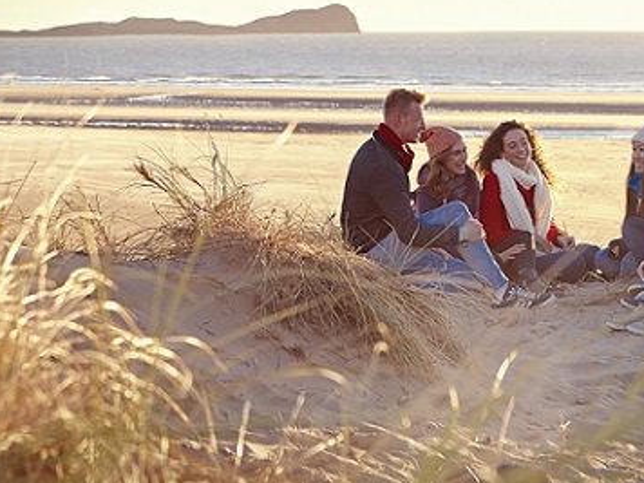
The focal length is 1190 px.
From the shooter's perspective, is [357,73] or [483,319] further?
[357,73]

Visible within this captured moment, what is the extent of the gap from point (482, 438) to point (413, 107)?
11.7 ft

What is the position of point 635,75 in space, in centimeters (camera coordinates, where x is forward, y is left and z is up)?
(7931, -2044, 1096)

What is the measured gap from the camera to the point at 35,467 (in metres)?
2.74

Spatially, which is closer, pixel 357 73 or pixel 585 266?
pixel 585 266

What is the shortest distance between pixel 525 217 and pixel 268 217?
362 cm

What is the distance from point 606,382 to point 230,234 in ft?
8.54

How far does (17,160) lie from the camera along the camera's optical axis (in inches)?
703

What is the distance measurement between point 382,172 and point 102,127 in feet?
66.6

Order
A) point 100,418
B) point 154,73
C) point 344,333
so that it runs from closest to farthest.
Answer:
1. point 100,418
2. point 344,333
3. point 154,73

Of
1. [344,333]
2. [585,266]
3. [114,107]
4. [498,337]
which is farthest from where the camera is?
[114,107]

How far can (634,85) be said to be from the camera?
5671 cm

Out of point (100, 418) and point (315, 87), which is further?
point (315, 87)

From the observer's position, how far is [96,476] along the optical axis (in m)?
2.72

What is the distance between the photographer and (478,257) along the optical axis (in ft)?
31.3

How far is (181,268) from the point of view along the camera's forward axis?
6.93 m

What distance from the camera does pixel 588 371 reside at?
317 inches

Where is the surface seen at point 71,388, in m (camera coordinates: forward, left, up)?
(3.16, 0.67, -0.39)

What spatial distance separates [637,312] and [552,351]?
1114mm

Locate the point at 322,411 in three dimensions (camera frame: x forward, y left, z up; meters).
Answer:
(5.79, 0.00, -0.80)

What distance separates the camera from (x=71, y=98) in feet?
127

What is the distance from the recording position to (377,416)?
236 inches

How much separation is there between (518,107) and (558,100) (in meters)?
3.90
